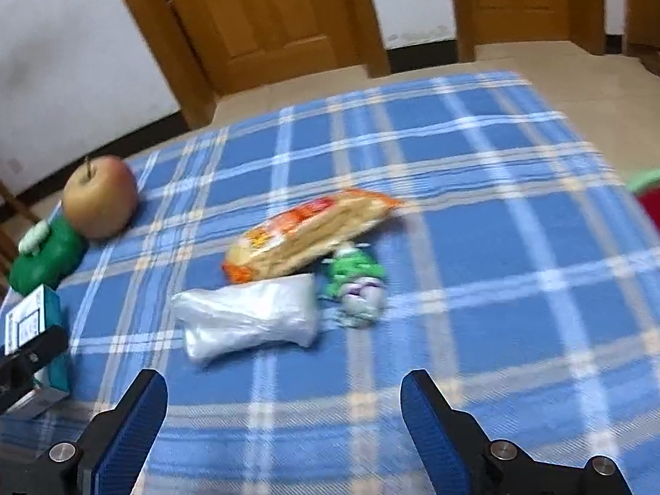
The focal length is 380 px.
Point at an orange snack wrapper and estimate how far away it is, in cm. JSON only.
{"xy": [302, 237], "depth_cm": 19.2}
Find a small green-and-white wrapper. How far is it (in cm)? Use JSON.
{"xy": [356, 279], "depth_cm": 17.4}
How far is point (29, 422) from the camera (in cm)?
20.1
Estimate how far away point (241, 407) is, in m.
0.169
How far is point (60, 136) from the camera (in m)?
1.649
